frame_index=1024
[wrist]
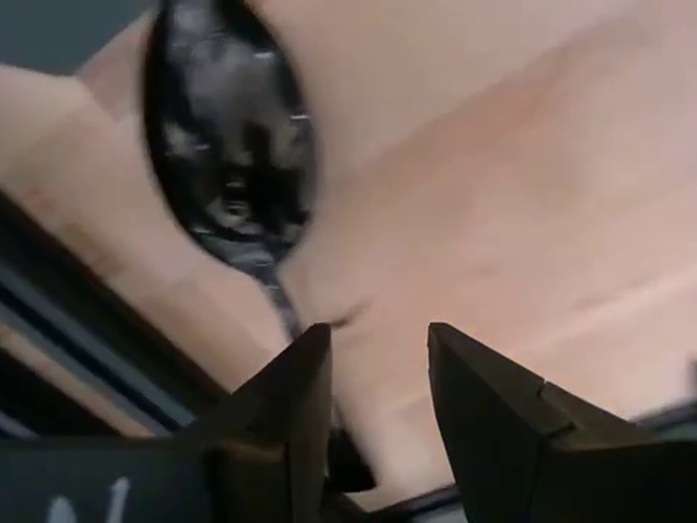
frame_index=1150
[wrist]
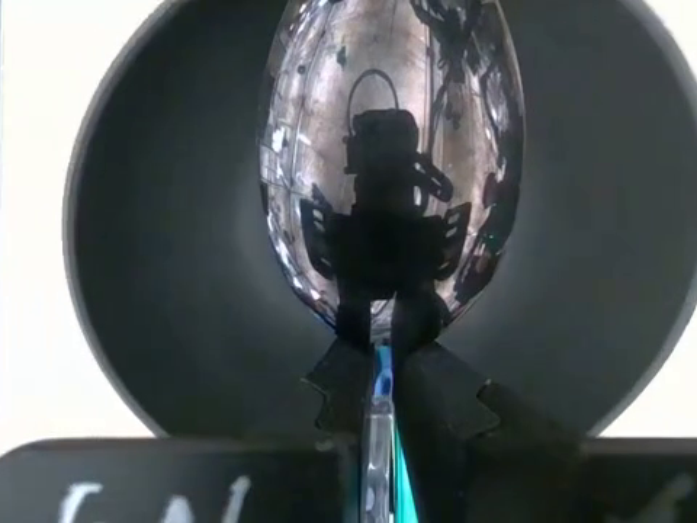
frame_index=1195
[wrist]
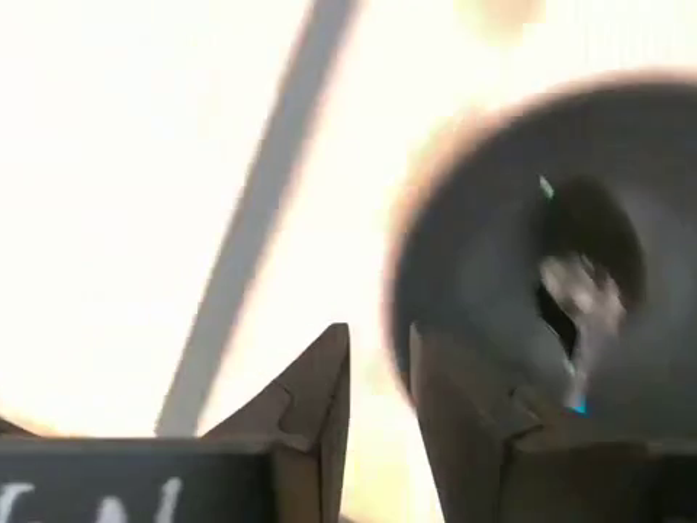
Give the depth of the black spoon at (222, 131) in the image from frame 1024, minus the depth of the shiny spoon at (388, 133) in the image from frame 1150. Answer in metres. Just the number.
0.047
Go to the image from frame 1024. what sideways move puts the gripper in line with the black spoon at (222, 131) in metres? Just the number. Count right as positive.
-0.042
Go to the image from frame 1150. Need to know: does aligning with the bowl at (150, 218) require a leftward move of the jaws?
Yes.
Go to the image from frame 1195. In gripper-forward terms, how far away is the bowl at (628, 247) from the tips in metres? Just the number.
0.085
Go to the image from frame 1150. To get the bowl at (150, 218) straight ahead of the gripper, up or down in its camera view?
up
